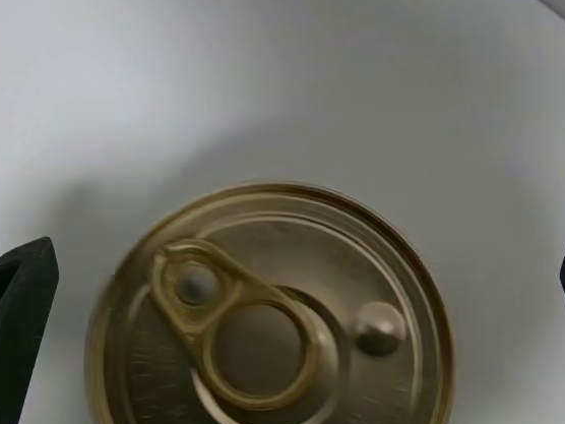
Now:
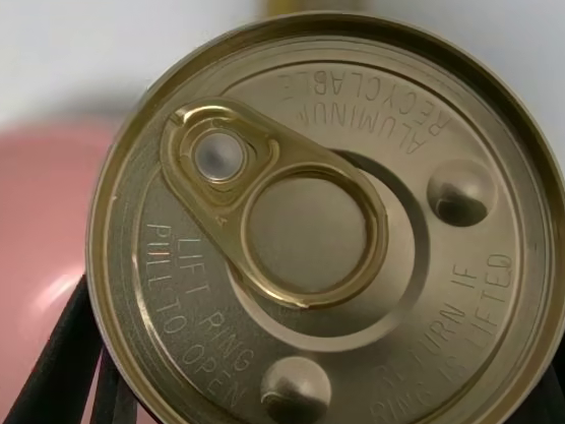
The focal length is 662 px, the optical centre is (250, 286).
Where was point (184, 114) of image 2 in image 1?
moved
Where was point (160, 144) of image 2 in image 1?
moved
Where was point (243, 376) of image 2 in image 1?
moved
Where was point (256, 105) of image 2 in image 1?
moved
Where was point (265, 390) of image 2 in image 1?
moved
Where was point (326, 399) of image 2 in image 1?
moved
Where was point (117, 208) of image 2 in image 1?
moved
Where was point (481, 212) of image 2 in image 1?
moved
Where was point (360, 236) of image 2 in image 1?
moved
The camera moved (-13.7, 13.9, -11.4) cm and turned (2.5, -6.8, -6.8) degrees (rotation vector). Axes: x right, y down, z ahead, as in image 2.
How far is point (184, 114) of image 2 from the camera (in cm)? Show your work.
In image 1: it moved, so can't triangulate
Estimated depth ~ 9.8 cm
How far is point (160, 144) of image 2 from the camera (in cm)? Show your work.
In image 1: it moved, so can't triangulate
Estimated depth ~ 9.8 cm
